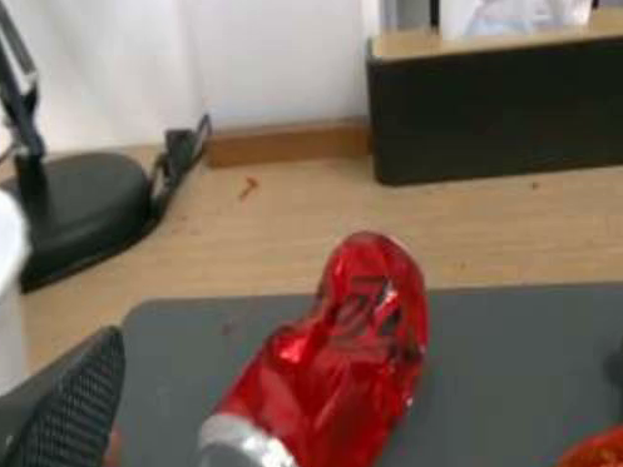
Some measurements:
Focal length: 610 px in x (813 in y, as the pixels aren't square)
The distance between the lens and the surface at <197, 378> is 33.3 cm.
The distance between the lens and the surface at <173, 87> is 61.2 cm.
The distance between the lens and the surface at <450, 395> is 29.9 cm.
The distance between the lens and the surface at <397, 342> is 27.9 cm.
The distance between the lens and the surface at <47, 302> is 42.4 cm.
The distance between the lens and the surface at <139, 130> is 63.1 cm.
